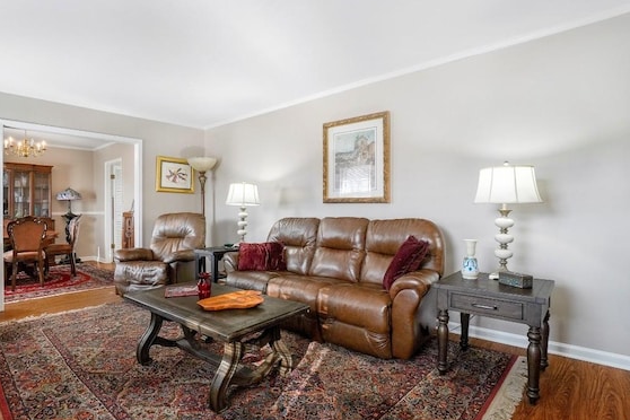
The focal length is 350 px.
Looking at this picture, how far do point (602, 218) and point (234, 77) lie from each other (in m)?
3.24

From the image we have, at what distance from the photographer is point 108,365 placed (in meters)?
2.27

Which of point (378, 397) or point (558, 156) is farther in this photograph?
point (558, 156)

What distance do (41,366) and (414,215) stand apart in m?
3.06

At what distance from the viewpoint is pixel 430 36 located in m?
2.66

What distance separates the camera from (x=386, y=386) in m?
2.04

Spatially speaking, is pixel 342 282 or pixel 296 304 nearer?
pixel 296 304

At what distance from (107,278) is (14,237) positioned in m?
1.26

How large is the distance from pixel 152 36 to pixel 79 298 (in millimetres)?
3119

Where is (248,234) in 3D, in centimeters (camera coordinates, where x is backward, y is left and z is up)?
(-468, 90, -33)

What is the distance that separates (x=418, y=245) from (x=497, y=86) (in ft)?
4.67

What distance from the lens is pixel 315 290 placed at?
2667mm

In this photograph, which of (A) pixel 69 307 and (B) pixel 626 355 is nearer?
(B) pixel 626 355

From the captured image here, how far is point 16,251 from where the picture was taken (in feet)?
14.5

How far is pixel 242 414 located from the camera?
174 cm

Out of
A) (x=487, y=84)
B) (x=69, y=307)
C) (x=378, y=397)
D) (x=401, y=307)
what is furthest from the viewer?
(x=69, y=307)

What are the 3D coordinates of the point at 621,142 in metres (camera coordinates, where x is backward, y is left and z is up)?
(-2.34, -2.02, 0.44)

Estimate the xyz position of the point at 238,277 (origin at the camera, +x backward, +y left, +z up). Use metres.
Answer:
(-3.17, 0.70, -0.62)

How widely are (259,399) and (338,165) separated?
2.45 meters

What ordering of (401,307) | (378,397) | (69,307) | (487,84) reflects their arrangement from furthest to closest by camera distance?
(69,307)
(487,84)
(401,307)
(378,397)

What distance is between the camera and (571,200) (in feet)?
8.19

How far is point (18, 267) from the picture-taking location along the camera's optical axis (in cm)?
508

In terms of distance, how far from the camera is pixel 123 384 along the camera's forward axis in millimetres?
2029
